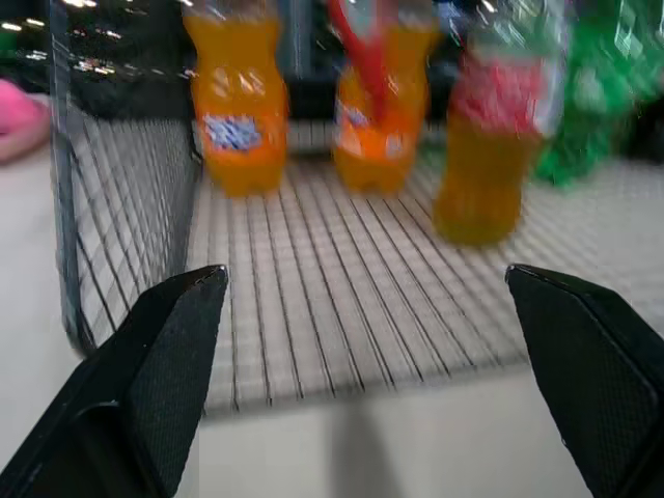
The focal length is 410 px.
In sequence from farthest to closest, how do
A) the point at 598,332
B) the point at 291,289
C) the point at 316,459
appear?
the point at 291,289 → the point at 316,459 → the point at 598,332

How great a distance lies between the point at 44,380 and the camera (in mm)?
155

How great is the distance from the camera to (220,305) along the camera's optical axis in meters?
0.097

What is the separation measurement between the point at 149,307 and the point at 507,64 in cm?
20.5

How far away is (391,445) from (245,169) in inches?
8.11

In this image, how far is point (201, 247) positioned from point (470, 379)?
163mm

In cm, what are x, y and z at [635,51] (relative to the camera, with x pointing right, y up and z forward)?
(20.9, 13.7, 28.4)

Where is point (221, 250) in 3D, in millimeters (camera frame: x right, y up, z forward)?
(-65, -1, 241)

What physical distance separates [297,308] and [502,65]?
158mm

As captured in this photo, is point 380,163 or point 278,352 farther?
point 380,163

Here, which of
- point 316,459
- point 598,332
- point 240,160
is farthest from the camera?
point 240,160

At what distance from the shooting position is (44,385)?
0.153 m

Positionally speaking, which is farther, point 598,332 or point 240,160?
point 240,160

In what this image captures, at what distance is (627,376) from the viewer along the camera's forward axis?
0.202 ft

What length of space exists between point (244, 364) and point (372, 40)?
0.644 ft

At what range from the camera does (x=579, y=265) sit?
0.239 meters

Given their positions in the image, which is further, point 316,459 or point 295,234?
point 295,234

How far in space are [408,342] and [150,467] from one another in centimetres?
13.6

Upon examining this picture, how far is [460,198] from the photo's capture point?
0.795 feet

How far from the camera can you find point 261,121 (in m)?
0.272

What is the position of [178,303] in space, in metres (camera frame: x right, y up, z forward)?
(-0.028, -0.010, 0.074)

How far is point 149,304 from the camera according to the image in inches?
2.94

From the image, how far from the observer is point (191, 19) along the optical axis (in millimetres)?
232
